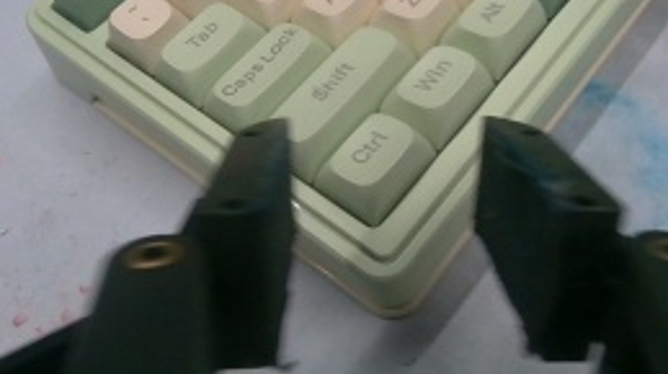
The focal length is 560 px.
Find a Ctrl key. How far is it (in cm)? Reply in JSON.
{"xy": [372, 163], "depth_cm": 11.8}
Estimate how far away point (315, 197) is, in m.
0.124
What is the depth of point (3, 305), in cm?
15.2
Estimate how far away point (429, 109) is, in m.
0.122
